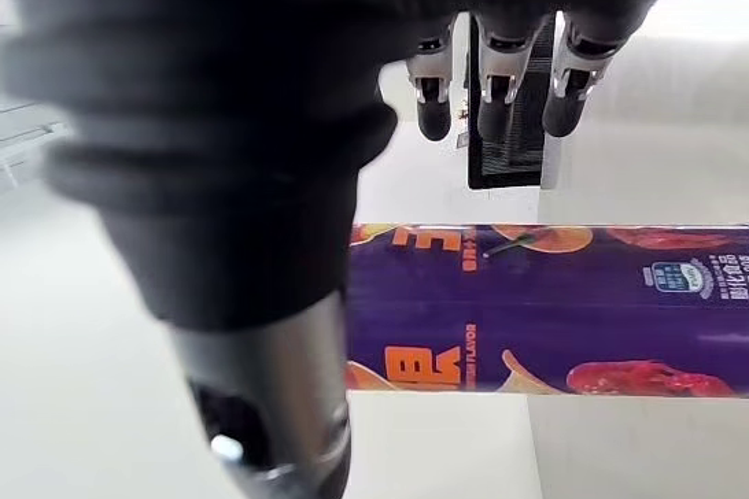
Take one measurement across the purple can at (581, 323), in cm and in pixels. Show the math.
Physical size ≈ 5.7 cm
Edges: (581, 393), (582, 227)
Size in the image = sqrt((582 - 581)^2 + (393 - 227)^2) = 166 px
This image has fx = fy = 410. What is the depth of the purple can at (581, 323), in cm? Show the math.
Distance from the camera = focal length * physical size / size in the image = 410 * 5.7 / 166 = 14.1 cm
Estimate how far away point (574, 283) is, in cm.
13.7
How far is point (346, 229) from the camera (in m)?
0.067
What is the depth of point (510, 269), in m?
0.141
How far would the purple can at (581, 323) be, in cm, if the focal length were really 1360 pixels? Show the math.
Distance from the camera = focal length * physical size / size in the image = 1360 * 5.7 / 166 = 46.7 cm
